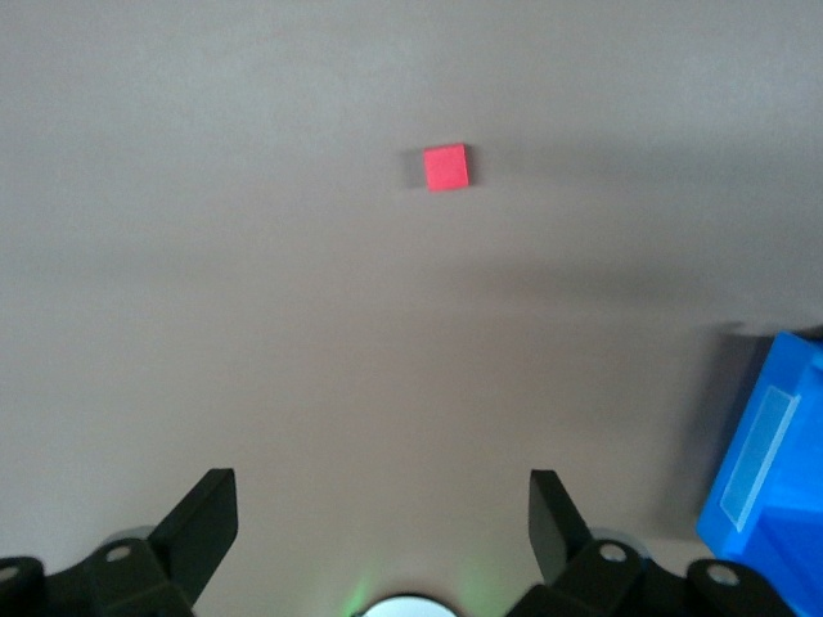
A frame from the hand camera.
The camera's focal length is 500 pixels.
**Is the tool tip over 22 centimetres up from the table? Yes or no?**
Yes.

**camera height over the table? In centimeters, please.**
47.3

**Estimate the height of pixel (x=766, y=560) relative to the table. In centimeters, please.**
6.8

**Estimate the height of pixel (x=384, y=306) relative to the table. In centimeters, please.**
0.0

